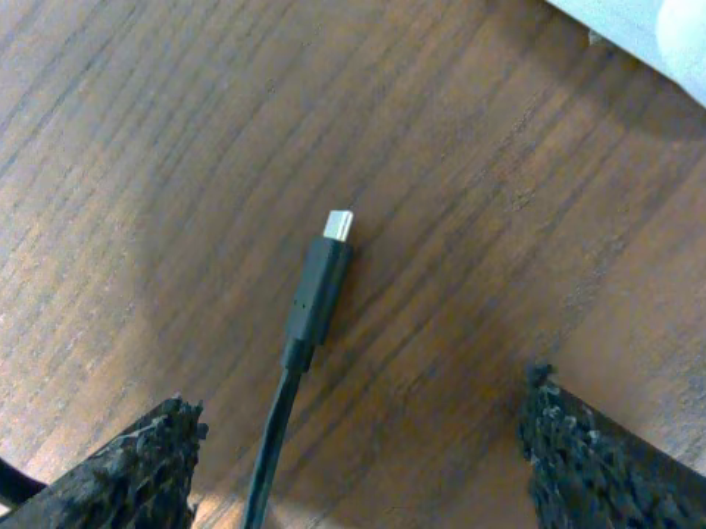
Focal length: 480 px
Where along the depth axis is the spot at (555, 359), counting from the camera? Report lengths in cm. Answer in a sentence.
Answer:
Measured from the camera, the spot at (555, 359) is 10 centimeters away.
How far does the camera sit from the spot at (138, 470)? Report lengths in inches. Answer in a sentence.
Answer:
The distance from the camera to the spot at (138, 470) is 3 inches.
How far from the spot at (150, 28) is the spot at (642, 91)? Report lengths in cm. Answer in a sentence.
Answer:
Measured point to point, the spot at (642, 91) and the spot at (150, 28) are 12 centimeters apart.
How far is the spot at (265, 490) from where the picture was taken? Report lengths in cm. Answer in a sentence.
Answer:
The spot at (265, 490) has a depth from the camera of 11 centimeters.
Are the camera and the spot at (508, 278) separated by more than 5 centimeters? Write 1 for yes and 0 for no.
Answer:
1
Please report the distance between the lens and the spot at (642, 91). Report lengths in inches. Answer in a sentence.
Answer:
Seen from the camera, the spot at (642, 91) lies at a depth of 4 inches.
